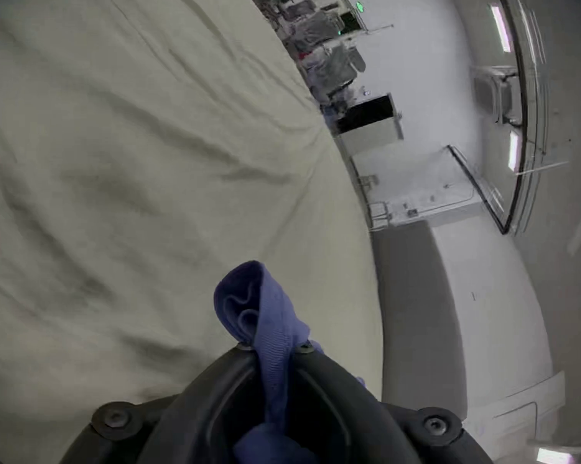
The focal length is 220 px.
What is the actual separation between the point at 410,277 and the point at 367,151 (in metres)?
6.352

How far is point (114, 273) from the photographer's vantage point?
12.7cm

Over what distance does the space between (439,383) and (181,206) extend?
1.406m

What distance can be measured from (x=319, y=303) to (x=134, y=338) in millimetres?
375

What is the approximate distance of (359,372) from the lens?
25.44 inches

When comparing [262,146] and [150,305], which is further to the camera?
[262,146]

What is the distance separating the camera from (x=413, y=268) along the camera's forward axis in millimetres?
1379

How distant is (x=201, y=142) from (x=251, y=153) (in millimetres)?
108

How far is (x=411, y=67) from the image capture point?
14.113ft

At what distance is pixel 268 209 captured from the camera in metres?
0.345

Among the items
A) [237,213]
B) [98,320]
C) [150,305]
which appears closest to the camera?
[98,320]

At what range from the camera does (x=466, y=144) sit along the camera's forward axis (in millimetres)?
5414

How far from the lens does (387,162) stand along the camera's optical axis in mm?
6784

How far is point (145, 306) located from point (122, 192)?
95mm

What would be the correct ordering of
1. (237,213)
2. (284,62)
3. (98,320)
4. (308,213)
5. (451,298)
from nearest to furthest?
1. (98,320)
2. (237,213)
3. (308,213)
4. (284,62)
5. (451,298)

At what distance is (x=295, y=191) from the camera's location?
45.9 cm

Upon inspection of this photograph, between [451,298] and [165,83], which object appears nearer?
[165,83]

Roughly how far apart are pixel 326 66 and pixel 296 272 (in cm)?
281.0

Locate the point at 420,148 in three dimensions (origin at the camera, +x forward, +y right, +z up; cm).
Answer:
(610.9, 429.3, 278.7)

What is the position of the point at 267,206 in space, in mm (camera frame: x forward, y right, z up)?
(347, -36, 42)

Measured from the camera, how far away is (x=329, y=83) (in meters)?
2.317

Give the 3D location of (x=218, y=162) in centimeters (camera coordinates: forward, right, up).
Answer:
(25.9, -9.1, 8.9)

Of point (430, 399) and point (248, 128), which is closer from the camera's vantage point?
point (248, 128)
